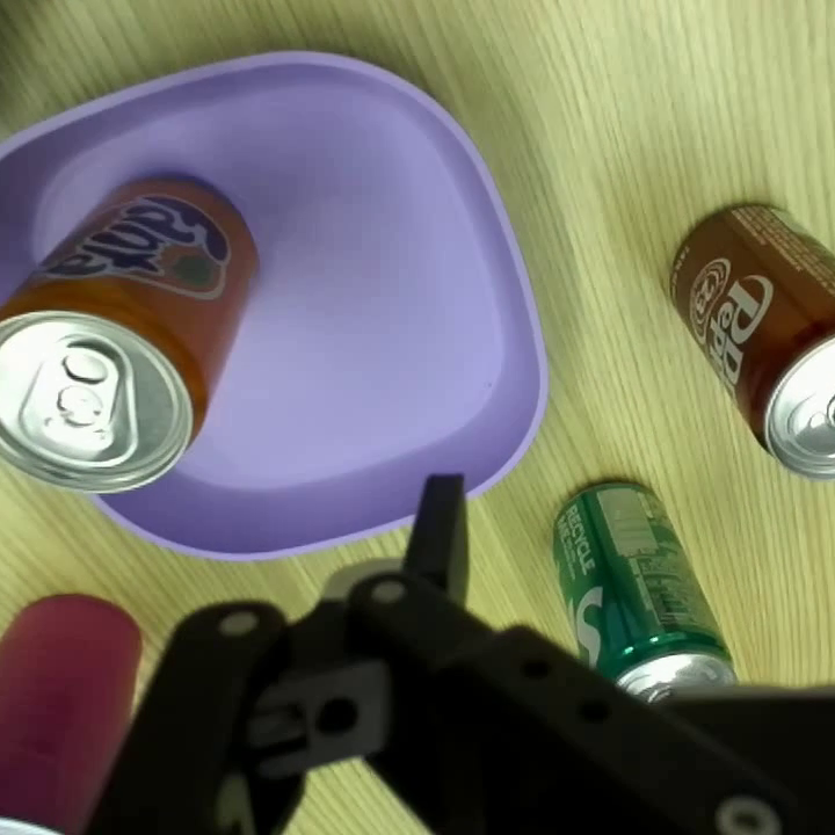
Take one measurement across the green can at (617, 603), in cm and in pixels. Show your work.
Actual span ≈ 5.4 cm
Endpoints: (570, 625), (693, 570)
Span in the image = √((693 − 570)² + (625 − 570)²) = 135 px
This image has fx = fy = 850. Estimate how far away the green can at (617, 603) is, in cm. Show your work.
Distance = focal length × actual span ÷ span in the image = 850 × 5.4 ÷ 135 = 34.0 cm
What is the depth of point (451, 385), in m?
0.348
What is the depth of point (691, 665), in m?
0.309
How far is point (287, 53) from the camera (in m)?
0.252
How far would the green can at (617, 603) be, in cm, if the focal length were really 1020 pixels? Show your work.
Distance = focal length × actual span ÷ span in the image = 1020 × 5.4 ÷ 135 = 40.8 cm
